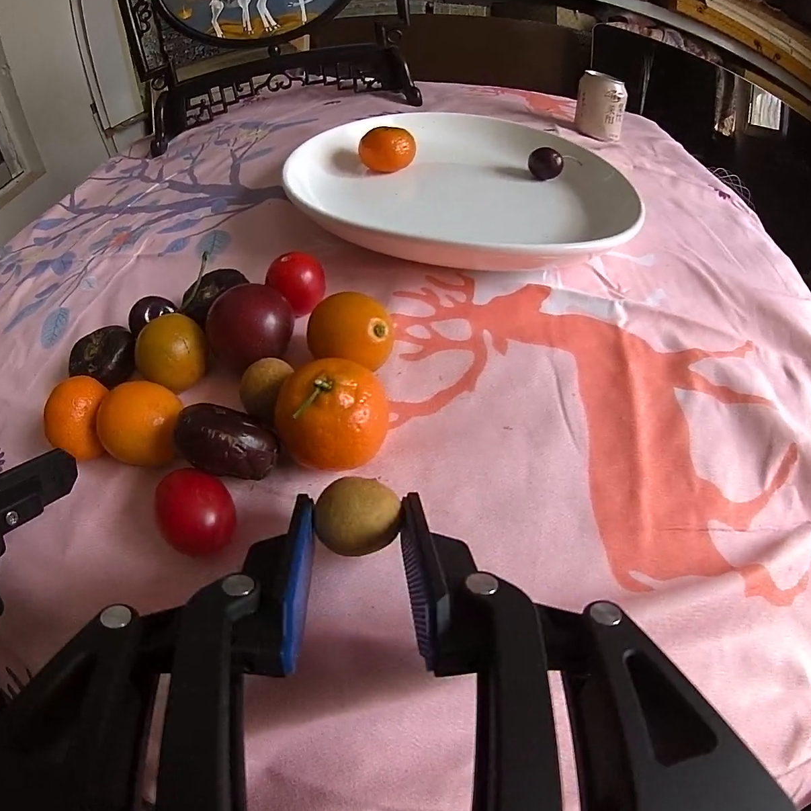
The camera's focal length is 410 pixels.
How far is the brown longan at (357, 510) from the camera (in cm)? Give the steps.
Real span ≈ 2.3 cm
Edge pixels: (354, 557), (360, 477)
Span in the image = √((360 − 354)² + (557 − 477)²) = 80 px
Depth = focal length × real span ÷ span in the image = 410 × 2.3 ÷ 80 = 11.8 cm
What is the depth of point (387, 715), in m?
0.094
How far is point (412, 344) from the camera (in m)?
0.190
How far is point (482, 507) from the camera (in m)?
0.140
